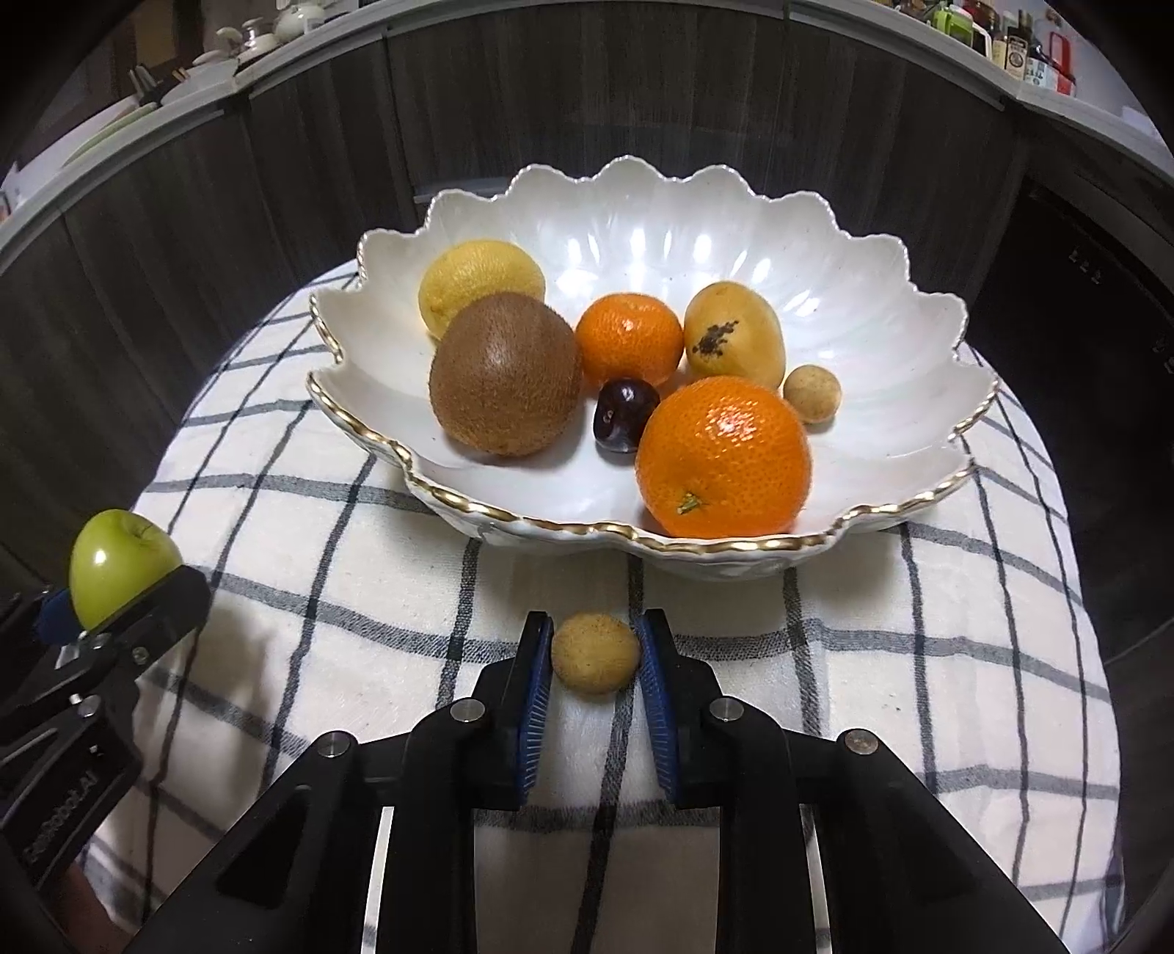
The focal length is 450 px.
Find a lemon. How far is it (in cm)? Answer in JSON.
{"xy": [480, 282], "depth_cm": 17.1}
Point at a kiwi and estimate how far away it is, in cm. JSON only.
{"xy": [502, 382], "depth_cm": 14.4}
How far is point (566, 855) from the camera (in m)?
0.10
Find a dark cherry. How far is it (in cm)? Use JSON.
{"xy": [624, 415], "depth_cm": 15.9}
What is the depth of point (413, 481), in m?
0.09
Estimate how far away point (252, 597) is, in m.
0.14
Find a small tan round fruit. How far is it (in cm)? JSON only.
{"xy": [595, 652], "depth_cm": 11.3}
